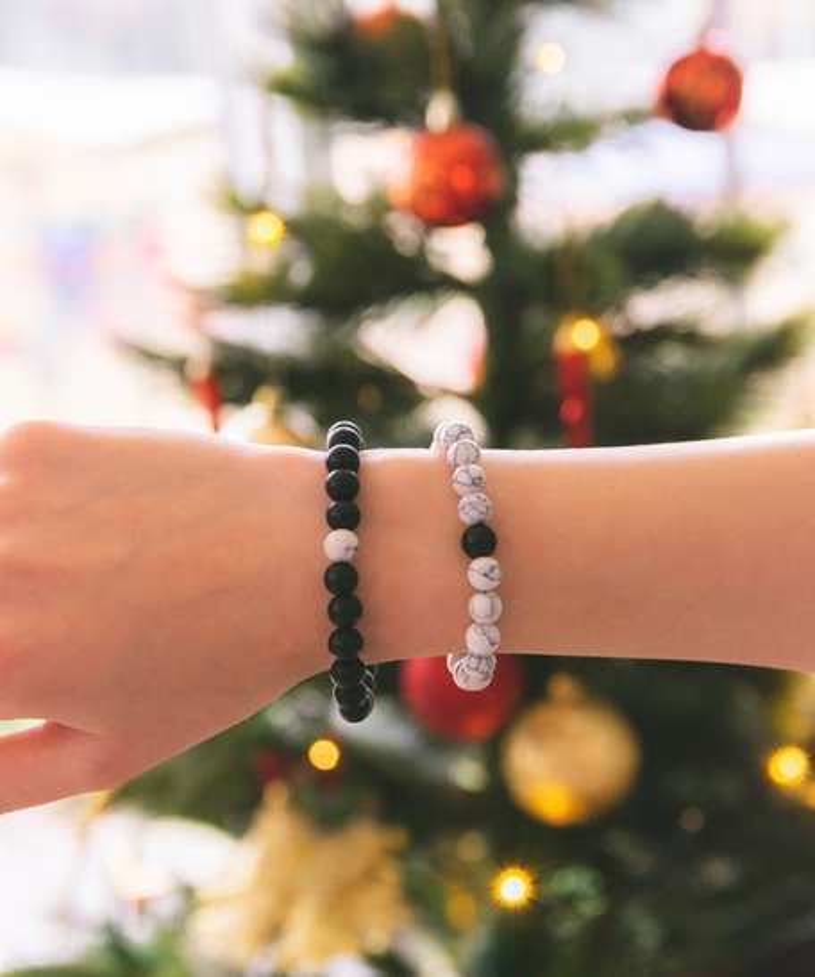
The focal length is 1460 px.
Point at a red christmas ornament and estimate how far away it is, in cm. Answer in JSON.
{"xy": [458, 702], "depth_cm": 60.3}
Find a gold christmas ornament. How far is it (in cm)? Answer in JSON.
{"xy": [306, 892], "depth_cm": 62.5}
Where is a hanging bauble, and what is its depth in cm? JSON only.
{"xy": [569, 758], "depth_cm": 60.5}
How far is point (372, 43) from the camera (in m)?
0.635
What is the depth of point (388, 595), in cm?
43.3
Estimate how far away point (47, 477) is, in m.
0.435
